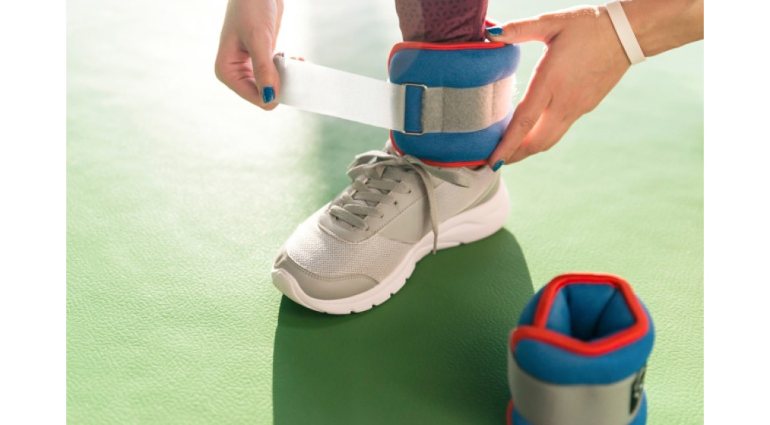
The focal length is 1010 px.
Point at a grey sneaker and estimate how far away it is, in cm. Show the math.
Location: (386, 230)
Opposite edges: (277, 285), (499, 175)
Span in the image = sqrt((499 - 277)^2 + (285 - 175)^2) = 248 px
True span: about 22.5 cm
Depth = focal length * true span / span in the image = 1010 * 22.5 / 248 = 91.6 cm
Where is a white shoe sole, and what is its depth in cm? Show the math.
Location: (397, 279)
Opposite edges: (297, 302), (510, 208)
Span in the image = sqrt((510 - 297)^2 + (302 - 208)^2) = 233 px
True span: about 22.0 cm
Depth = focal length * true span / span in the image = 1010 * 22.0 / 233 = 95.4 cm
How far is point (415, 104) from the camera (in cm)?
89.4
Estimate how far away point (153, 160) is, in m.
1.123
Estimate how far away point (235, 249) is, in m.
0.964
